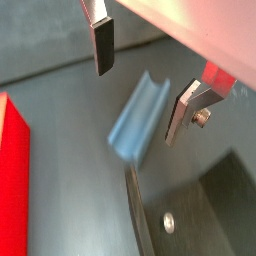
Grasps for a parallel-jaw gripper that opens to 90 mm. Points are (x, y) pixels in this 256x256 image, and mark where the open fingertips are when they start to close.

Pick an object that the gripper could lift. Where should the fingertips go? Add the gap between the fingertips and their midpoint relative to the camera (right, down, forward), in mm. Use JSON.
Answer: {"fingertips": [[122, 110], [163, 131]], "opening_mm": 59, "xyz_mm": [22, -9, 206]}

